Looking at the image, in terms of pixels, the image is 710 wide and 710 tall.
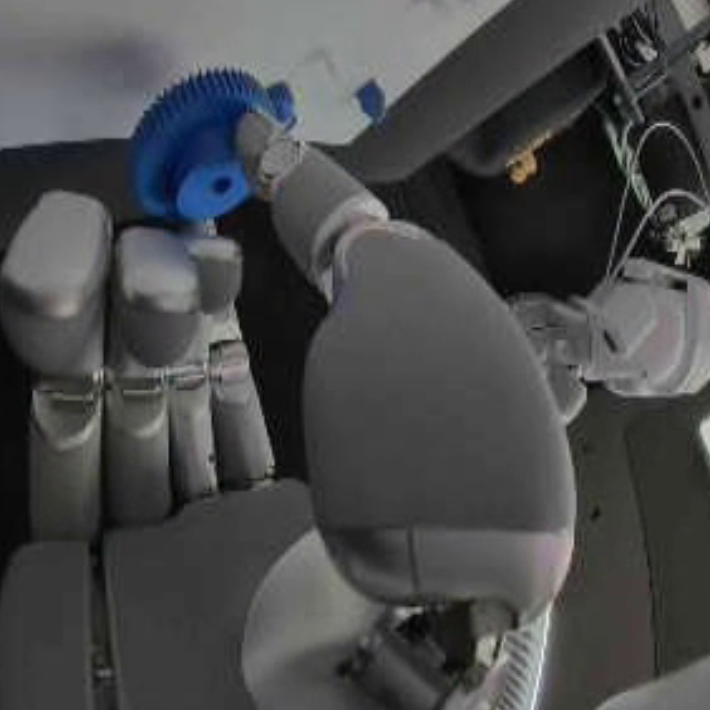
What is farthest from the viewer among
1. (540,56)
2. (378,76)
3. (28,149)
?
(540,56)

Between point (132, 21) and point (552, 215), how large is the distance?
2.76 meters

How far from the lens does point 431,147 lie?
1.833 feet

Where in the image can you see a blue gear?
(195, 142)

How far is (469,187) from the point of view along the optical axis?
2388mm

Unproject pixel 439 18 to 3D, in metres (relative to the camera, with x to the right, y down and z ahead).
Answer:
(0.070, -0.182, 0.190)

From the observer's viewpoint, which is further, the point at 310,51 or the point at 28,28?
the point at 310,51

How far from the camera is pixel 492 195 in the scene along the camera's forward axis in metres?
2.35

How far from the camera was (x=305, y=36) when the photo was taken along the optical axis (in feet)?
0.48

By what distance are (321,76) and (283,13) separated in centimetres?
7.0

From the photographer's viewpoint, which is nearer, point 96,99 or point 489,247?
point 96,99

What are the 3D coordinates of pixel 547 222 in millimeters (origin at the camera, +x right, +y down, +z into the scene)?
(1455, -713, 2281)

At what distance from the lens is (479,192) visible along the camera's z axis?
93.32 inches

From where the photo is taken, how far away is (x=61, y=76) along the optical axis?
0.254 ft

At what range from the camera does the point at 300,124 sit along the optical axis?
0.767 ft

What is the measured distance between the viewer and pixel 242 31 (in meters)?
0.12

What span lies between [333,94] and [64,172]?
0.19 metres
